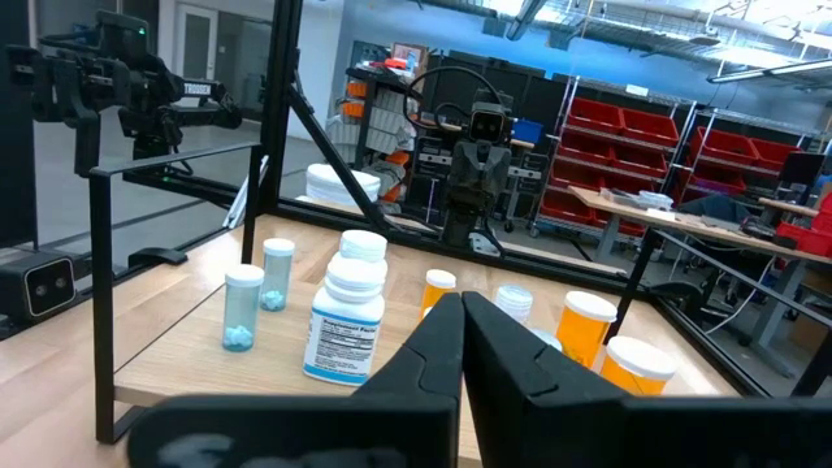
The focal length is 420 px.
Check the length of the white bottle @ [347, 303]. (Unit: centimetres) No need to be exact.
Around 9 centimetres
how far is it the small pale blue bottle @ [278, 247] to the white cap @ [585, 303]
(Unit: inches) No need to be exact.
Around 11 inches
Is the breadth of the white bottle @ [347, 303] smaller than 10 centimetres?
Yes
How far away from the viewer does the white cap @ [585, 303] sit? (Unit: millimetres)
Around 375 millimetres
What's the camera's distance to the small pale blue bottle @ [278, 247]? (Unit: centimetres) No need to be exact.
Around 36 centimetres
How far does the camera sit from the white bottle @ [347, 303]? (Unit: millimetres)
Around 281 millimetres
